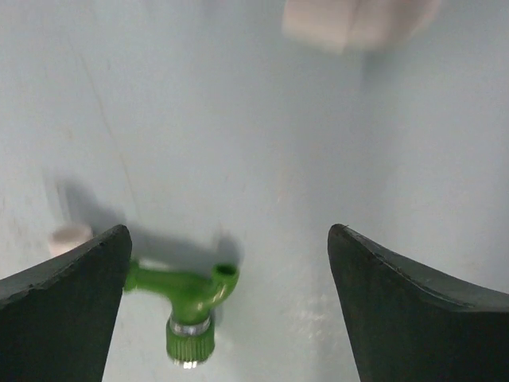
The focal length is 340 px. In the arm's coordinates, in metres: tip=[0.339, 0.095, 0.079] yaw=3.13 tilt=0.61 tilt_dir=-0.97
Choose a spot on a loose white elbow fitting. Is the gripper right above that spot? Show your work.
Loose white elbow fitting: pixel (351, 17)
Spot straight below the gripper: (270, 181)
Error right in the picture ~ 0.037 m
Error up in the picture ~ 0.087 m
Picture right, in the arm's axes = (cos(yaw), sin(yaw)) = (cos(3.13), sin(3.13)) = (-1.000, 0.012)
Picture up, in the arm's axes = (-sin(yaw), cos(yaw)) = (-0.012, -1.000)
Move = error right * picture right + error up * picture up = 0.037 * (-1.000, 0.012) + 0.087 * (-0.012, -1.000) = (-0.038, -0.087) m
Goal = tip + move = (0.339, 0.095) + (-0.038, -0.087) = (0.301, 0.008) m
Length of the move = sqrt((-0.038)**2 + (-0.087)**2) = 0.095 m
Lined up (within 0.02 m)? 0.095 >= 0.02, so no
